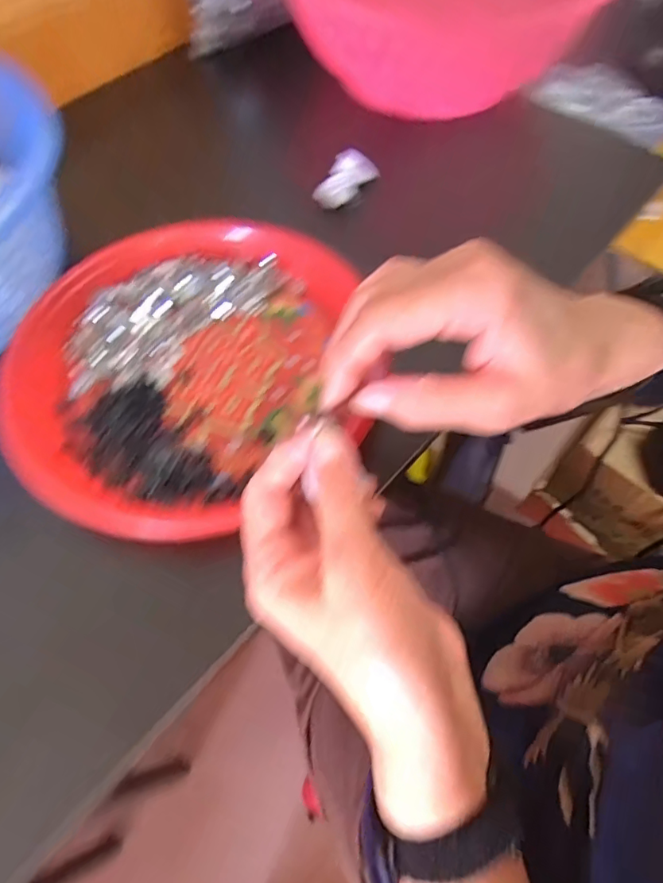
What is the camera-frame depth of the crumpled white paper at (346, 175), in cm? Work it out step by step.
Edges: (317, 204), (368, 158)
Actual size parallel to the image plane ≈ 5.8 cm
Size in pixels = sqrt((368 - 317)^2 + (204 - 158)^2) = 69 px
Focal length ≈ 520 px
Distance from the camera = focal length * actual size / size in pixels = 520 * 5.8 / 69 = 43.7 cm
